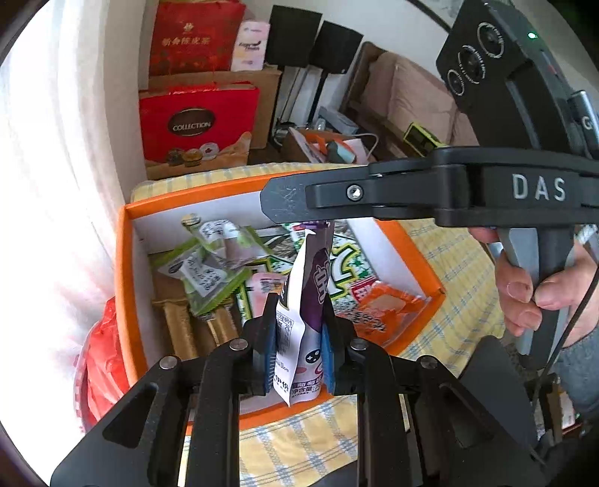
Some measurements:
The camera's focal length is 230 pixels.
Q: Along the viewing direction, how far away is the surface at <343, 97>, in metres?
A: 1.025 metres
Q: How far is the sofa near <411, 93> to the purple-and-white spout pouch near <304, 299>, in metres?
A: 1.139 metres
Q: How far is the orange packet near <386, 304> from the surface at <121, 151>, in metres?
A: 0.381 metres
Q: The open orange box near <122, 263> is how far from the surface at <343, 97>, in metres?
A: 1.238 metres
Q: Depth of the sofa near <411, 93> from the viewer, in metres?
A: 0.810 metres
